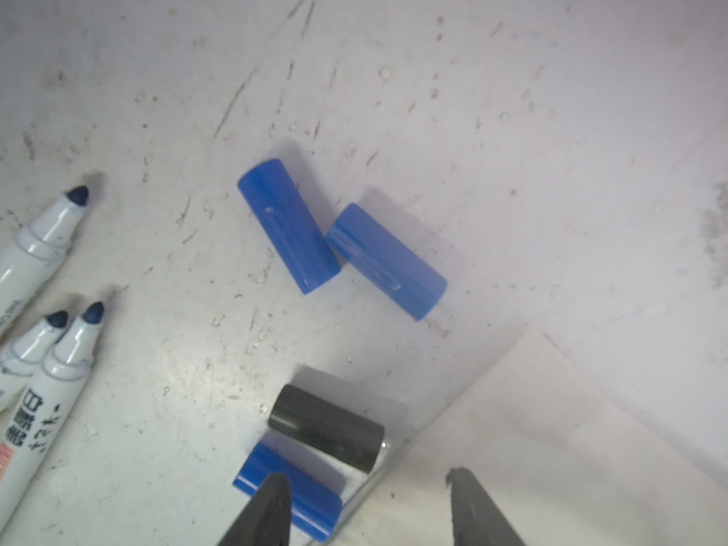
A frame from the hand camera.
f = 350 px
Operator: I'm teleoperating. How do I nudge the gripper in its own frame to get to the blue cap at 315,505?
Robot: Left: 1.5 cm, down: 1.9 cm and forward: 0.8 cm
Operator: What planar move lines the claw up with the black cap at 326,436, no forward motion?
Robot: Left: 1.0 cm and up: 0.5 cm
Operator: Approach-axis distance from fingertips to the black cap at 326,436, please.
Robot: Approximately 1.3 cm
